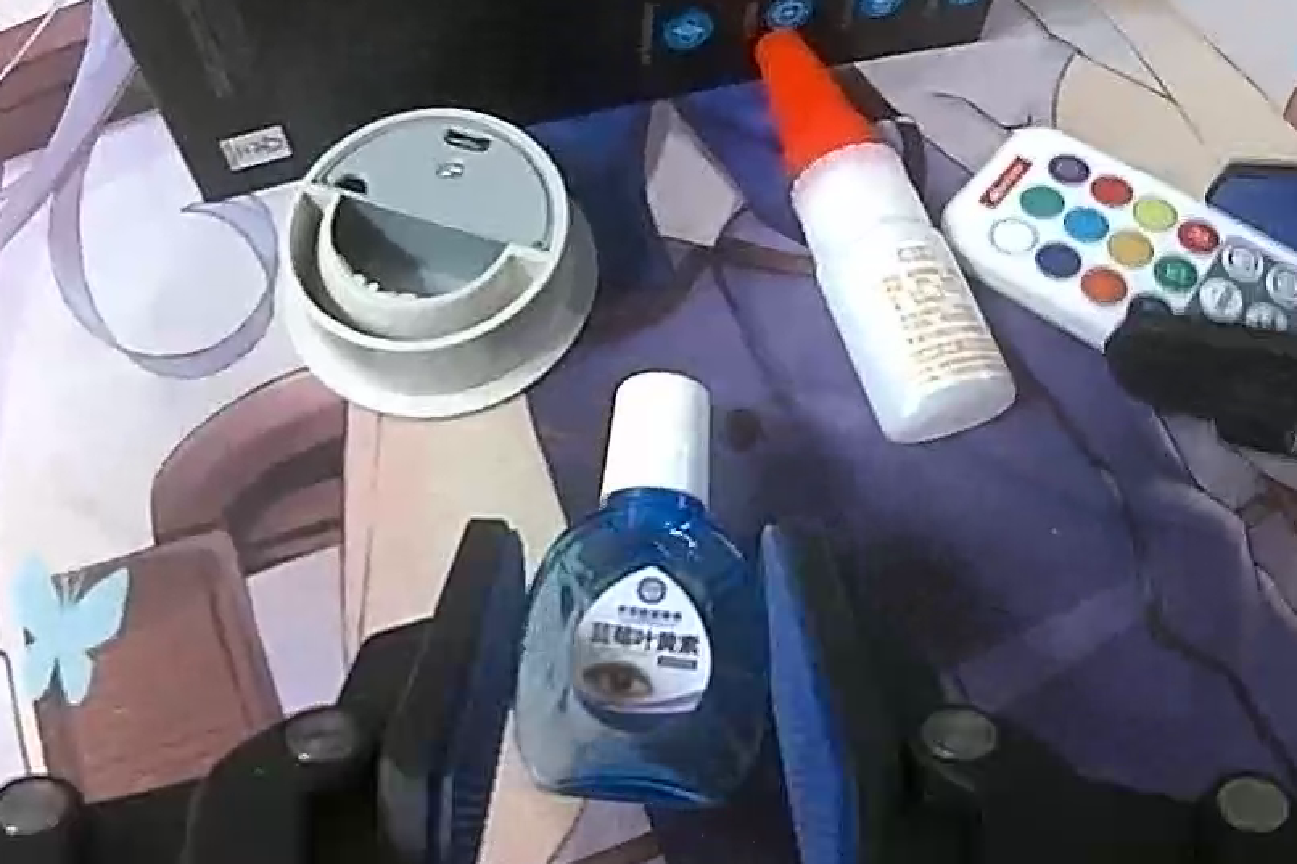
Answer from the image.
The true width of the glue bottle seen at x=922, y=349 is 2.1 centimetres.
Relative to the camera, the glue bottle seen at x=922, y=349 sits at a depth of 14.8 centimetres.
